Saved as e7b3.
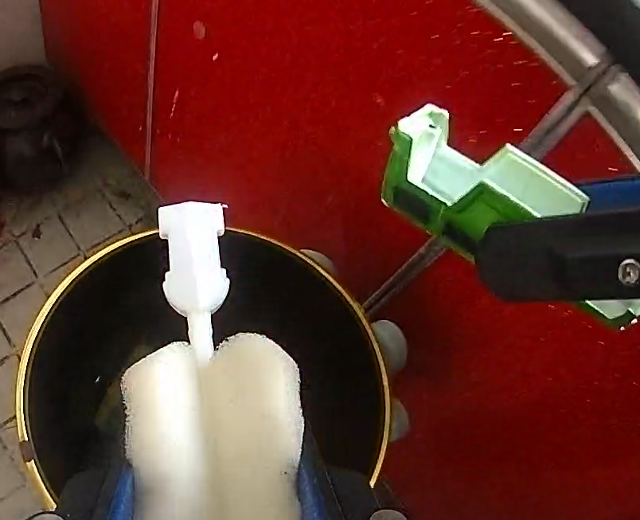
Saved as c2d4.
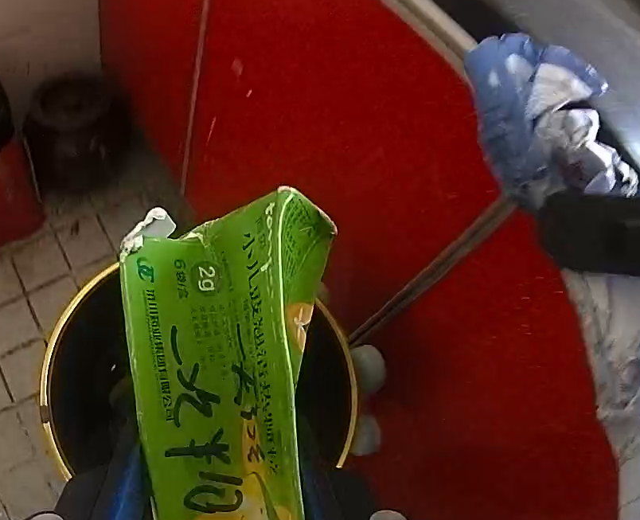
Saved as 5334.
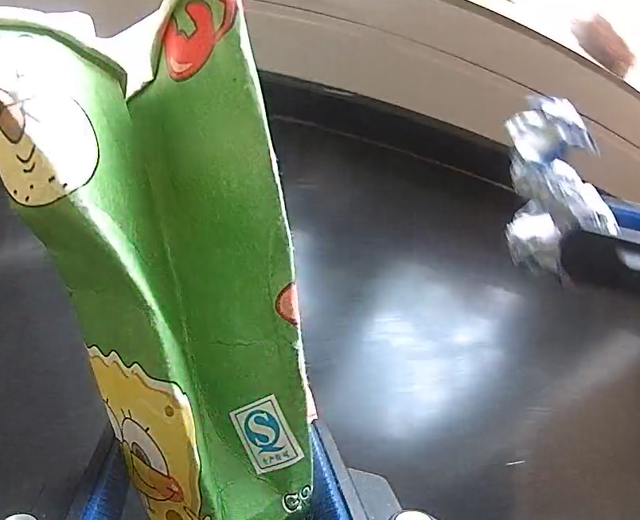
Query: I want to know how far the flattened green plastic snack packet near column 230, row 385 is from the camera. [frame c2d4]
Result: 98 mm
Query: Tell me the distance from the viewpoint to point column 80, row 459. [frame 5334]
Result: 209 mm
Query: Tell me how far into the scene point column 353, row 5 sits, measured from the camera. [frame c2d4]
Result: 348 mm
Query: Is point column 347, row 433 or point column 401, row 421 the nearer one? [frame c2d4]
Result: point column 347, row 433
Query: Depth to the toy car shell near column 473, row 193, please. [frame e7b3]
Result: 101 mm
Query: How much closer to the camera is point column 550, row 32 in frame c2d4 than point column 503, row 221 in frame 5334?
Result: 247 mm
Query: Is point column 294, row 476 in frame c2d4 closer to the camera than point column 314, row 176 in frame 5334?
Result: yes
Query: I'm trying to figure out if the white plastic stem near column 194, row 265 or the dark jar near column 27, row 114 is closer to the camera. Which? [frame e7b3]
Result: the white plastic stem
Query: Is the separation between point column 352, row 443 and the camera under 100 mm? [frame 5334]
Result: no
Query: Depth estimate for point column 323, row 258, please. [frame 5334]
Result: 364 mm
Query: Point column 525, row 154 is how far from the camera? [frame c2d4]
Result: 119 mm
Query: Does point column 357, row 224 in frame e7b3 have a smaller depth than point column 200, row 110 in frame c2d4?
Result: yes
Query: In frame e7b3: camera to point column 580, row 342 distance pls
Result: 313 mm
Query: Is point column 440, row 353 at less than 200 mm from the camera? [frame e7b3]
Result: no
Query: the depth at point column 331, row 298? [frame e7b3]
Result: 341 mm
